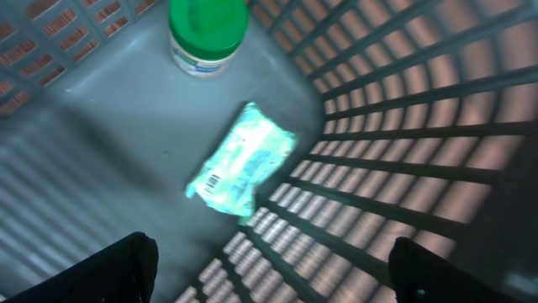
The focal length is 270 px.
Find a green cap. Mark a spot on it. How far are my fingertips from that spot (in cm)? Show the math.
Where the fingertips would meet: at (267, 249), depth ≈ 9.5 cm
Green cap: at (208, 21), depth ≈ 22.5 cm
Ahead = object depth - fingertip depth = 22.5 - 9.5 = 13.0 cm
Right of the fingertips ≈ -5.0 cm
Down from the fingertips ≈ -14.2 cm
Total distance = √(ahead² + right² + down²) = √(13.0² + (-5.0)² + (-14.2)²) = 19.9 cm
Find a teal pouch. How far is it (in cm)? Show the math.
Position in the image: (255, 150)
Opposite edges: (213, 207), (275, 123)
Size in the image = √((275 - 213)² + (207 - 123)²) = 104 px
Actual size ≈ 11.2 cm
Distance = focal length · actual size / size in the image = 270 · 11.2 / 104 = 29.1 cm
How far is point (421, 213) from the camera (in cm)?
15.6
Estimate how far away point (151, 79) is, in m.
0.28
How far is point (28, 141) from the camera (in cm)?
25.0
